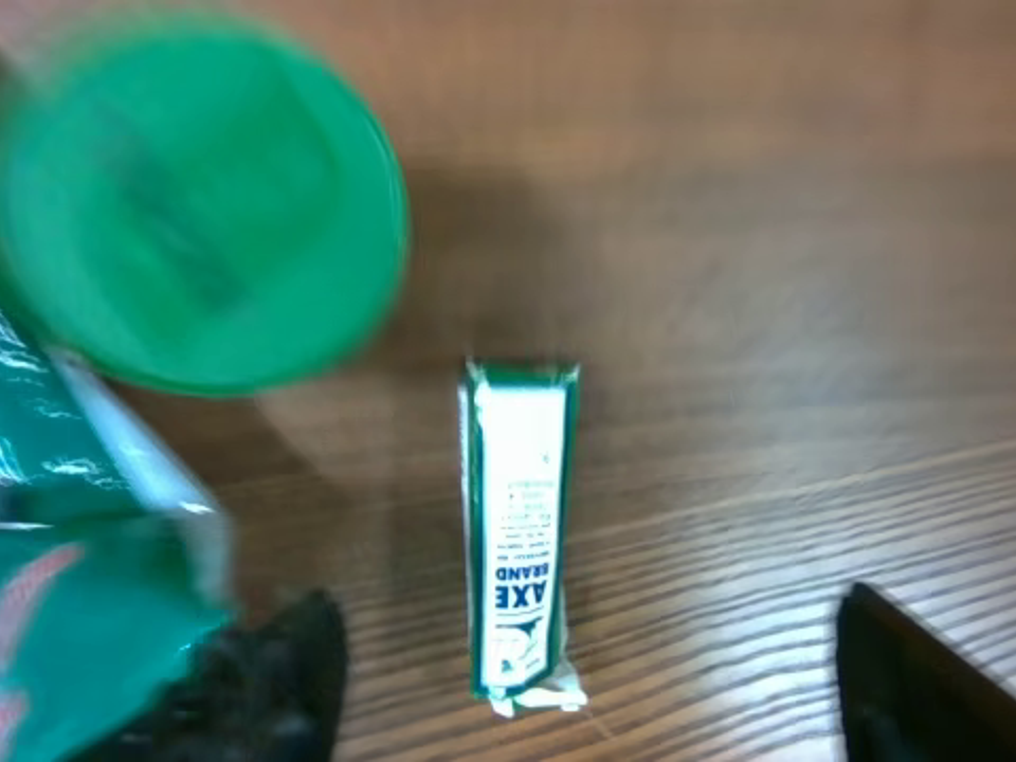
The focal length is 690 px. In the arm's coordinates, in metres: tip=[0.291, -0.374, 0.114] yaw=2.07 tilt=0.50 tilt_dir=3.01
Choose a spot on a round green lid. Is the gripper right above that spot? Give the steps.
Round green lid: at (185, 212)
Going straight down, the gripper lands at: (475, 480)
Error right in the image ≈ -0.060 m
Error up in the image ≈ 0.061 m
Image right, in the arm's axes = (cos(yaw), sin(yaw)) = (cos(2.07), sin(2.07)) = (-0.479, 0.878)
Image up, in the arm's axes = (-sin(yaw), cos(yaw)) = (-0.878, -0.479)
Move = error right × image right + error up × image up = -0.060 × (-0.479, 0.878) + 0.061 × (-0.878, -0.479) = (-0.025, -0.082) m
Target = tip + move = (0.291, -0.374) + (-0.025, -0.082) = (0.266, -0.456) m
Distance to move = √((-0.025)² + (-0.082)²) = 0.086 m
Lined up (within 0.02 m)? 0.086 ≥ 0.02, so no
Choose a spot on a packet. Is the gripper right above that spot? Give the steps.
Packet: at (519, 398)
Going straight down, the gripper lands at: (475, 480)
Error right in the image ≈ 0.012 m
Error up in the image ≈ 0.023 m
Image right, in the arm's axes = (cos(yaw), sin(yaw)) = (cos(2.07), sin(2.07)) = (-0.479, 0.878)
Image up, in the arm's axes = (-sin(yaw), cos(yaw)) = (-0.878, -0.479)
Move = error right × image right + error up × image up = 0.012 × (-0.479, 0.878) + 0.023 × (-0.878, -0.479) = (-0.026, 0.000) m
Target = tip + move = (0.291, -0.374) + (-0.026, 0.000) = (0.265, -0.374) m
Distance to move = √((-0.026)² + 0.000²) = 0.026 m
Lined up (within 0.02 m)? 0.026 ≥ 0.02, so no
